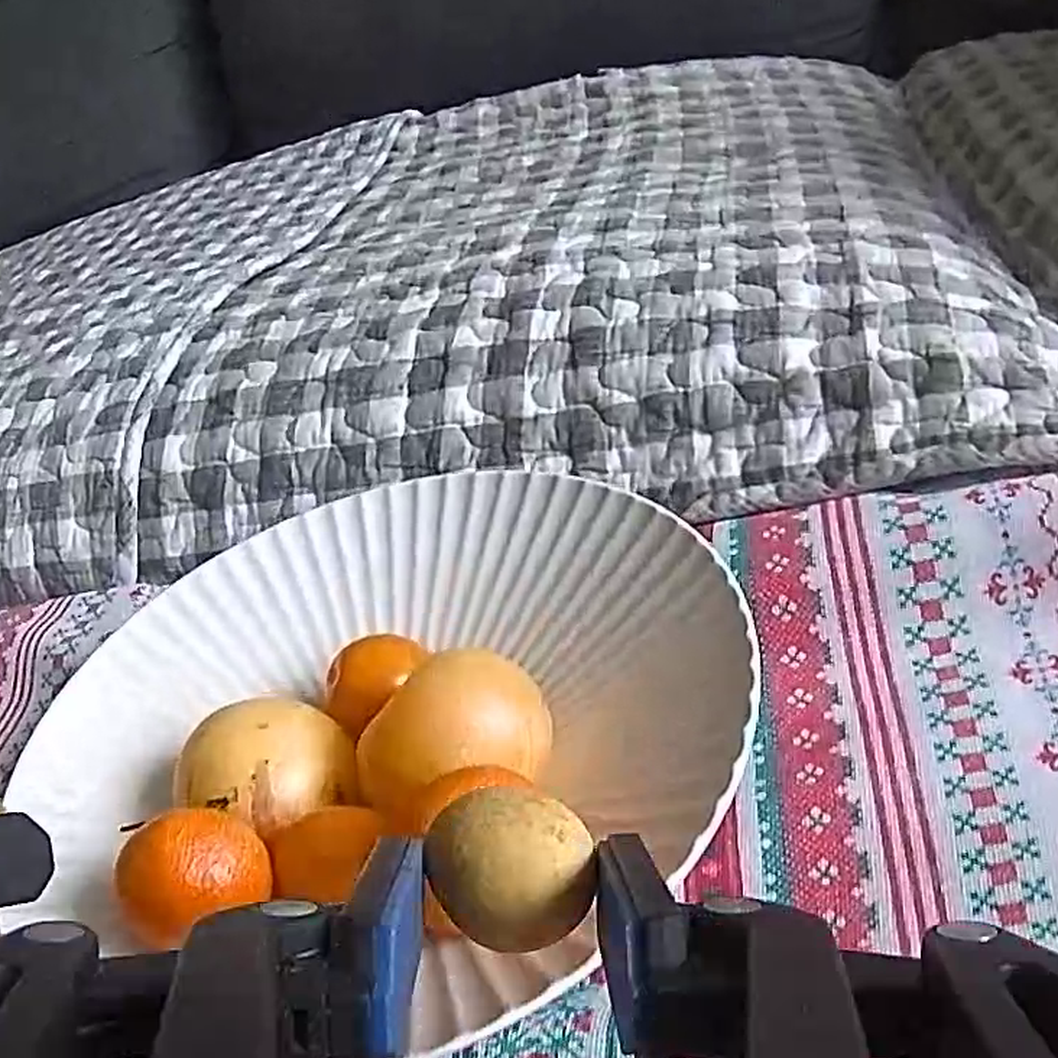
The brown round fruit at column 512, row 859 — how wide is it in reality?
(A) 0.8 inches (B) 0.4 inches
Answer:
A
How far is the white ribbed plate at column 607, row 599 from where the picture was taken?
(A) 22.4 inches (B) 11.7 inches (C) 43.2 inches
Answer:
B
